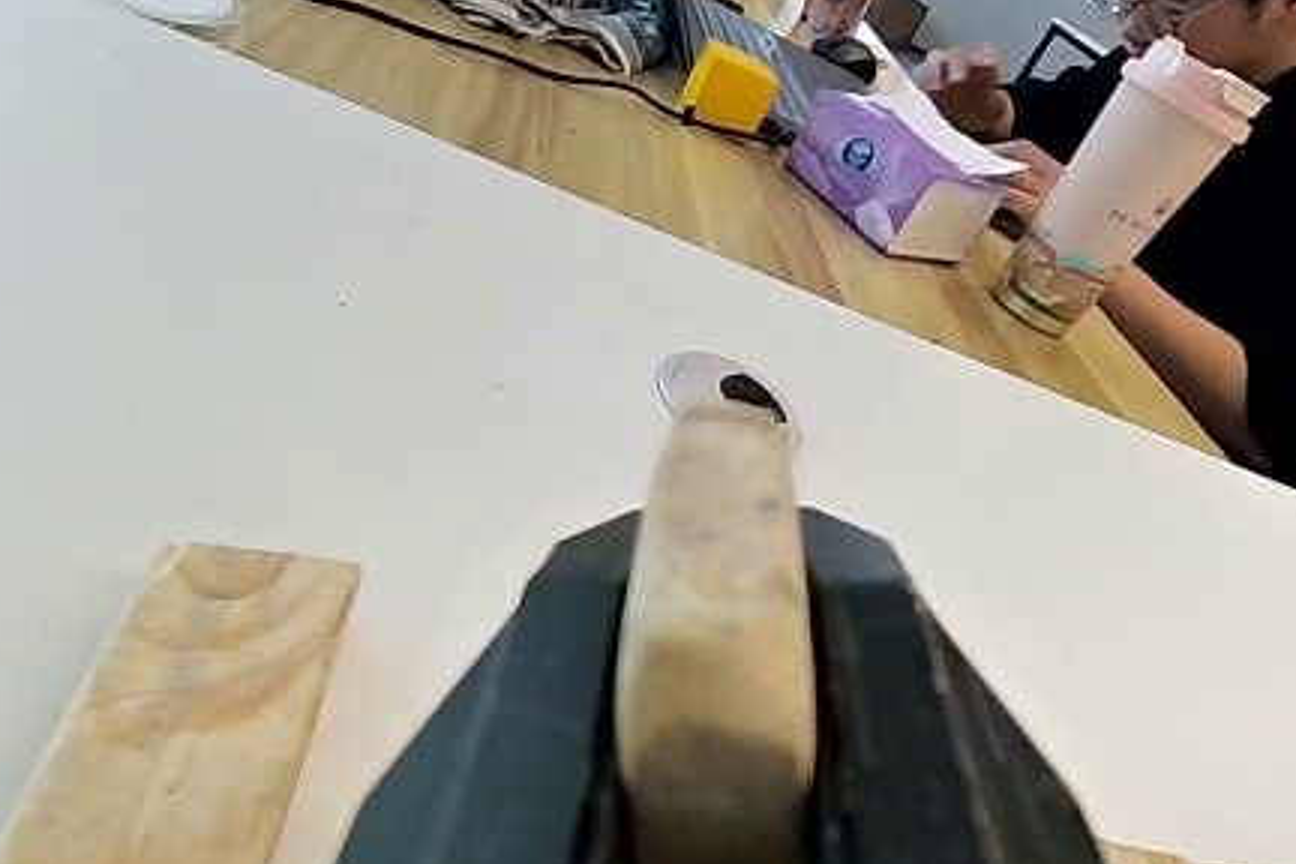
Q: Planning a pinch grasp on the yellow block: how wide is it, in cm? Leave out the unit.
A: 6.5
Q: gripper aperture needed for the pale lidded cup, in cm? Leave out the unit.
A: 7.3
Q: distance camera the purple tissue box
Measure in cm. Leave out the unit.
A: 61.8
